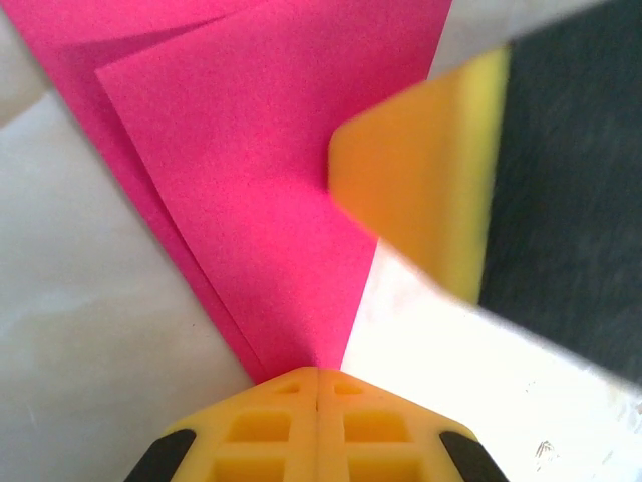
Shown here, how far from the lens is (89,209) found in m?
0.064

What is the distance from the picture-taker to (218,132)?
7.1 cm

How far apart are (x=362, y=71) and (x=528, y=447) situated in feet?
0.509

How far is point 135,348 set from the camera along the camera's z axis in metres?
0.072

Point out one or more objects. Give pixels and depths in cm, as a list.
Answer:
- thin magenta-pink paper sheet [272, 171]: 7.8 cm

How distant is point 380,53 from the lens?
0.278 ft

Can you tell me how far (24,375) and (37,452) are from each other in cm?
1.5

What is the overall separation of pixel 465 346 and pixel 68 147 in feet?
0.372

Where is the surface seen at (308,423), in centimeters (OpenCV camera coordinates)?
(-0.1, 3.0, 6.6)

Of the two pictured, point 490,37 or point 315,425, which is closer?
point 315,425

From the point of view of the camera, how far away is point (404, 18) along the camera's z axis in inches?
3.38

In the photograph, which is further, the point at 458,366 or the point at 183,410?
the point at 458,366

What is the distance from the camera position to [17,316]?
6.2cm

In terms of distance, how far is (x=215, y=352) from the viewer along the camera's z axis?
0.080 meters

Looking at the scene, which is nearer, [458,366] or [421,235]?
[421,235]

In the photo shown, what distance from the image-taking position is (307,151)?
0.081 m

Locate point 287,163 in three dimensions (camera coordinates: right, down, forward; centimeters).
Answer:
(-0.5, -1.6, 7.9)
